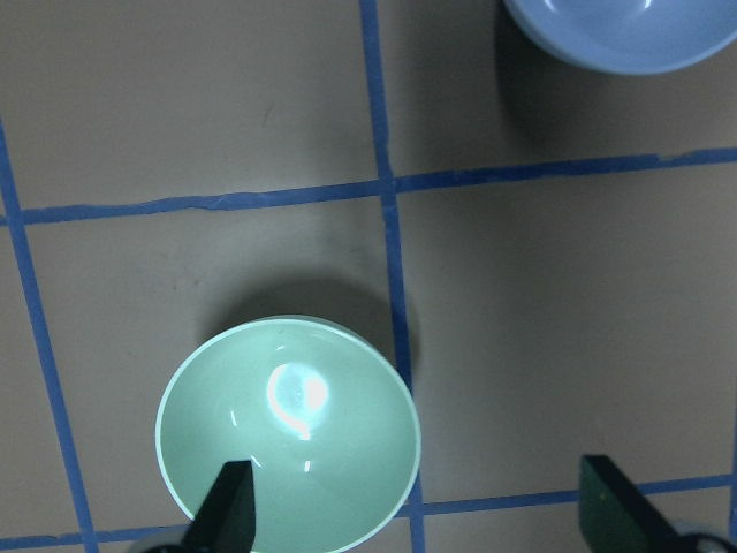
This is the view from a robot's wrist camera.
Q: Would you say point (x=30, y=57) or point (x=705, y=441) is farther from the camera?
A: Point (x=705, y=441)
Q: How far is point (x=386, y=346) from me, looking through this camera in inches? No need to be exact.
A: 14in
Q: So how far away from us is point (x=310, y=133) in this picture in inches? No need to be exact.
A: 13in
Q: How far back from the lens is point (x=685, y=294) in inches? No need to be exact.
A: 14in
